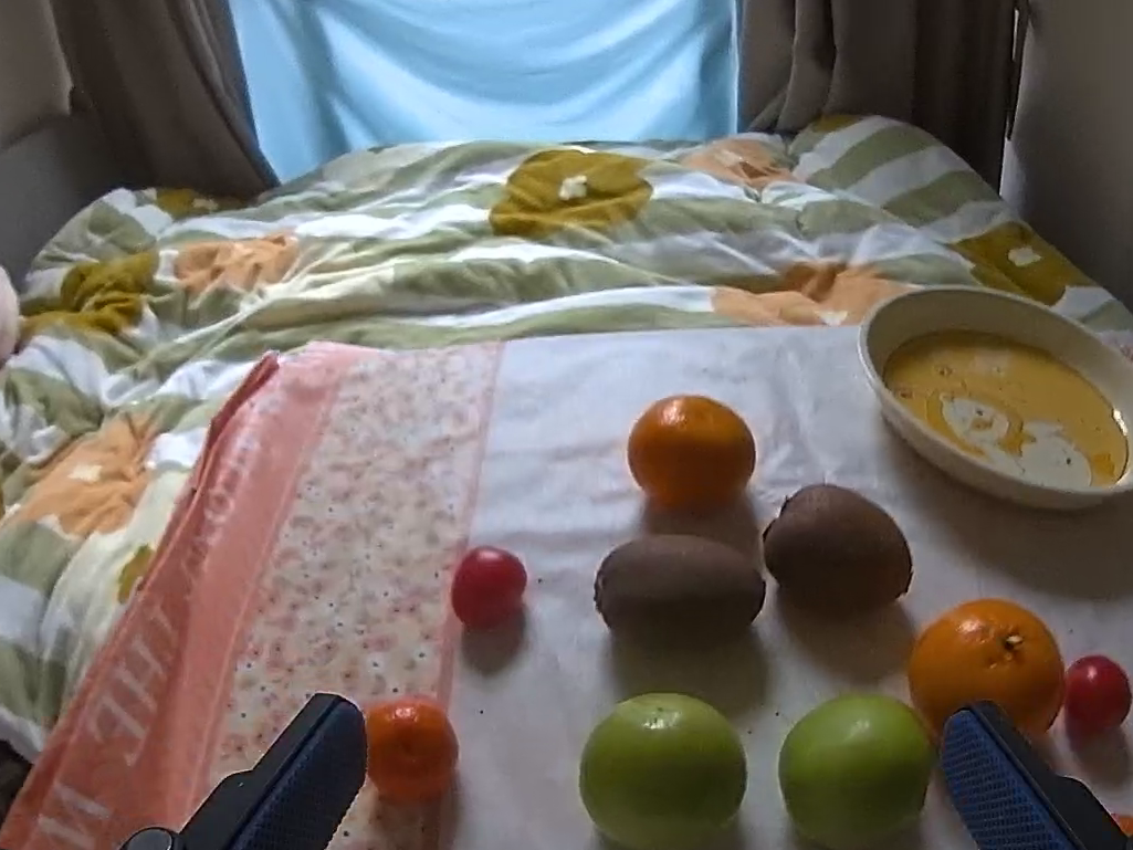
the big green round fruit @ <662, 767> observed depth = 7.3in.
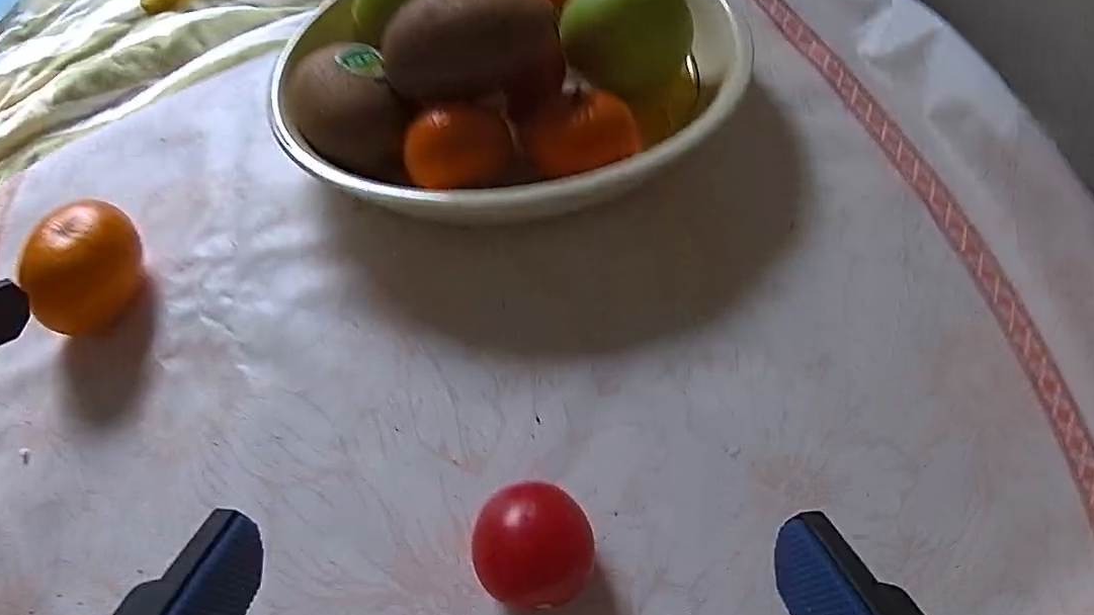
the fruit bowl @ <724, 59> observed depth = 8.6in.
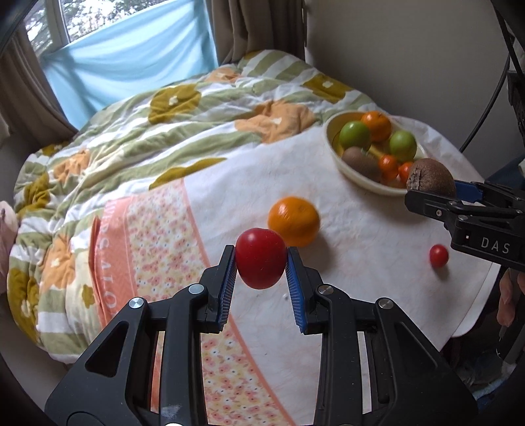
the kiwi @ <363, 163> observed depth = 9.4in.
